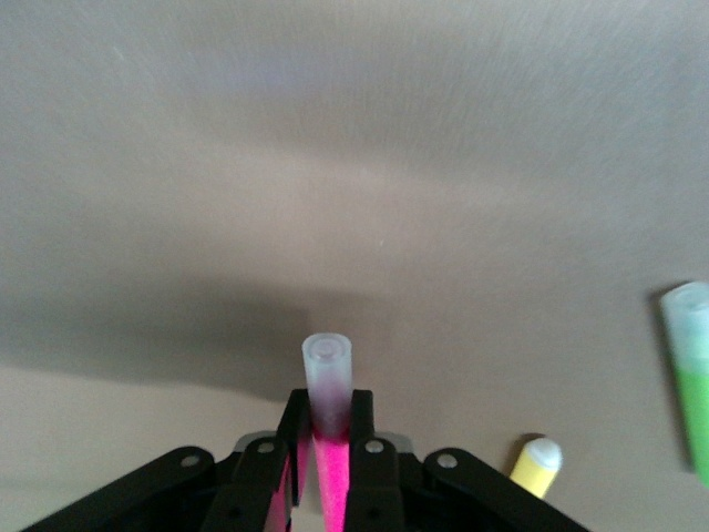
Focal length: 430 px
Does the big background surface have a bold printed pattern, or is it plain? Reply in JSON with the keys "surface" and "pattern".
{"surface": "background", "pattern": "plain"}
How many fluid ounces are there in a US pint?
There are 16 US fluid ounces in a US pint.
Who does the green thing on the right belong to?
I can't tell who owns it from the photo.
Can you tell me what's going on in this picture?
A black gripper is holding a bright pink tube-shaped object with a translucent whitish end over a plain greyish surface, with a similar green object and a yellow one with a white end off to the right.
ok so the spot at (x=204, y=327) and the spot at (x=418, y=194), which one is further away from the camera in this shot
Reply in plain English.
I'd go with the spot at (x=204, y=327).
